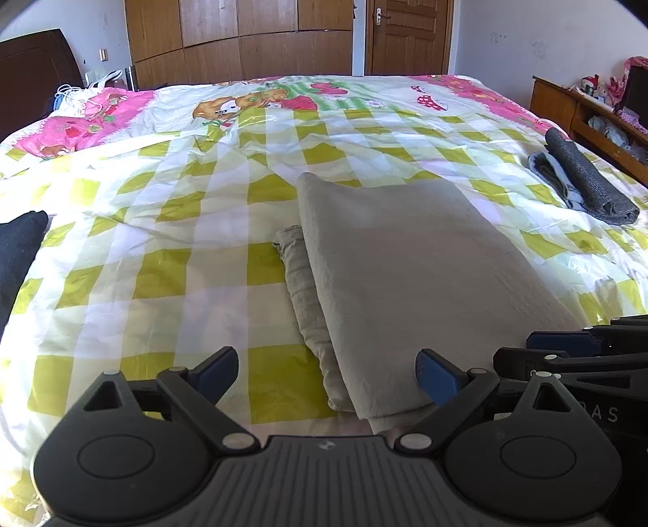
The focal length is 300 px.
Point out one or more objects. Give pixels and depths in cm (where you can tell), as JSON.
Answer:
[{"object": "black garment", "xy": [16, 243]}, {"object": "yellow-checked bed cover", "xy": [162, 243], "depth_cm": 28.1}, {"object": "wooden shelf", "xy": [567, 106]}, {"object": "folded beige pants", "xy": [425, 264], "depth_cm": 22.7}]

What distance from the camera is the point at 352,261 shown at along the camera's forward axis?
0.699ft

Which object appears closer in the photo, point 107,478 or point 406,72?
point 107,478

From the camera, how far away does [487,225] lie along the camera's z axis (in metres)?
0.274

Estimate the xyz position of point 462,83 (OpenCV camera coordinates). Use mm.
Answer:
(619, -897, 1057)

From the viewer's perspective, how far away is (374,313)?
0.187 metres

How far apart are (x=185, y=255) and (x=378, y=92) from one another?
780 mm

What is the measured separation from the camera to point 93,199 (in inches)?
14.80

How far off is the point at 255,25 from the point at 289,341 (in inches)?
93.19

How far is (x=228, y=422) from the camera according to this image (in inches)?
2.65

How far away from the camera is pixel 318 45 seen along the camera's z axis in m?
1.773

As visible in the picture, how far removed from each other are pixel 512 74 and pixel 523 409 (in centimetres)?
285.1

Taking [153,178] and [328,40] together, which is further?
[328,40]

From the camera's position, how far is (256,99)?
2.373ft

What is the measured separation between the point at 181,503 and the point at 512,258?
28.3cm

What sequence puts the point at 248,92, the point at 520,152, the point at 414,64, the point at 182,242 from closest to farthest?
the point at 182,242
the point at 520,152
the point at 248,92
the point at 414,64

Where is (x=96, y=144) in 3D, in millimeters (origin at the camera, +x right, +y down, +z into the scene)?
(-565, -336, 527)

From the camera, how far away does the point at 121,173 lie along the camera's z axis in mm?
414
